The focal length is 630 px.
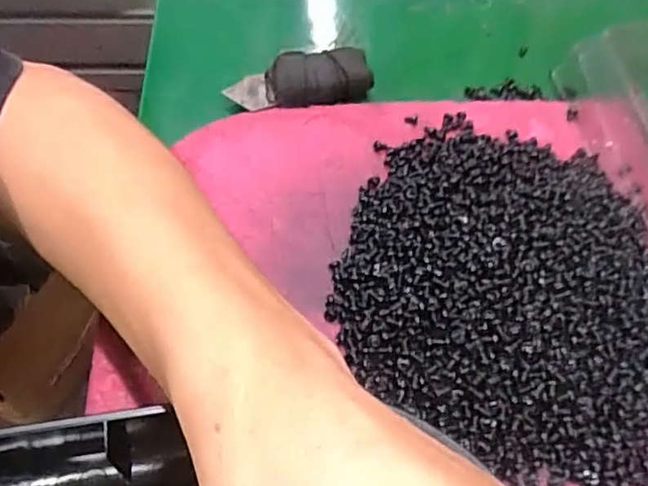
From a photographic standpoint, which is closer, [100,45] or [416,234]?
[416,234]

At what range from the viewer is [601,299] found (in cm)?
23.5

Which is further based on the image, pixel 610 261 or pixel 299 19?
pixel 299 19

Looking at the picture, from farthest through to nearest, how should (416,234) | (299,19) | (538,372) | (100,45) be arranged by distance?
(100,45), (299,19), (416,234), (538,372)

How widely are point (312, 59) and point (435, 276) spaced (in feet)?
0.435

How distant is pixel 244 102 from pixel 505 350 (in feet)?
0.549

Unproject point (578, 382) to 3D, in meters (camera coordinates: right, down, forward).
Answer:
(0.087, 0.048, 0.225)

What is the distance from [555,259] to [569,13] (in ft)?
0.545

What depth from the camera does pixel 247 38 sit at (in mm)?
373

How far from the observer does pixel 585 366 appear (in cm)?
22.7

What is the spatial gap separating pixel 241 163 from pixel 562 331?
0.150 meters

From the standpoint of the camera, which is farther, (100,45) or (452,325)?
(100,45)

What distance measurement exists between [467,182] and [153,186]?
134mm

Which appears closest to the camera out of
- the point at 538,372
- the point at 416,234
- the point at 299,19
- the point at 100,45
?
the point at 538,372

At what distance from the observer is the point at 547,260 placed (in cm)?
23.7

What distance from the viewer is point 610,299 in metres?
0.236

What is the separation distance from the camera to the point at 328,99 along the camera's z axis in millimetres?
311

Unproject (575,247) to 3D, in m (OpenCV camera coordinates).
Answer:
(0.092, 0.002, 0.241)

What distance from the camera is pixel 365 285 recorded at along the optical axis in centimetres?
24.8

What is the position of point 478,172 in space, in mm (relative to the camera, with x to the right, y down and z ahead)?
(65, -30, 275)

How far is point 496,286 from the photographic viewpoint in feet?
0.766

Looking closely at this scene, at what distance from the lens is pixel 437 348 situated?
0.749 feet

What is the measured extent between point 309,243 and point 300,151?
0.050m
